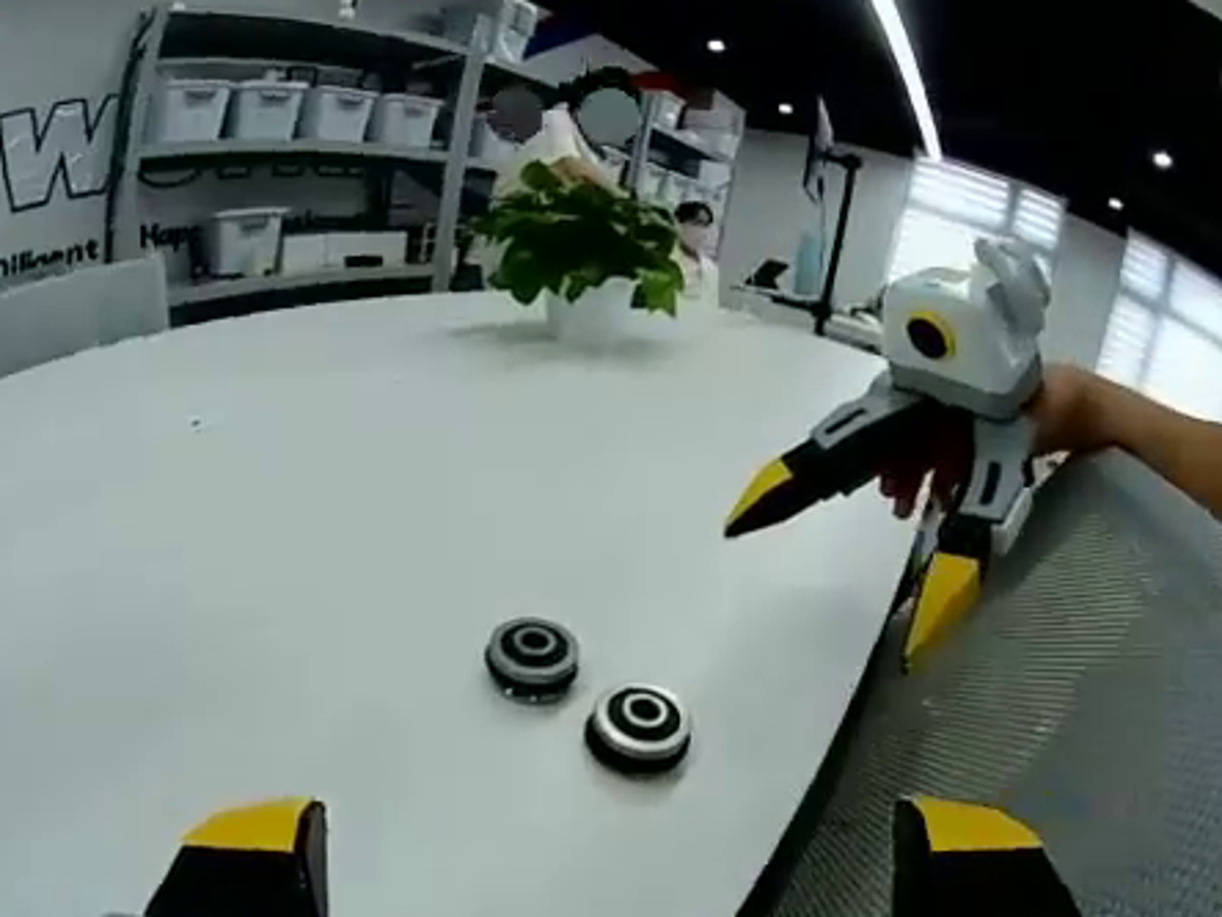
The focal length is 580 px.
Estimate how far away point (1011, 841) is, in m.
0.079
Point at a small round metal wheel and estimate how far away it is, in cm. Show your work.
Location: (637, 725)
Edges: (587, 729), (692, 729)
Apparent size = 692 - 587 = 105 px
Physical size ≈ 4.4 cm
Distance from the camera = focal length × physical size / apparent size = 580 × 4.4 / 105 = 24.3 cm
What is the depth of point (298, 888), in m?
0.071
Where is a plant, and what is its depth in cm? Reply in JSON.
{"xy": [571, 235], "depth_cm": 81.3}
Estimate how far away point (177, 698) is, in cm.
19.7
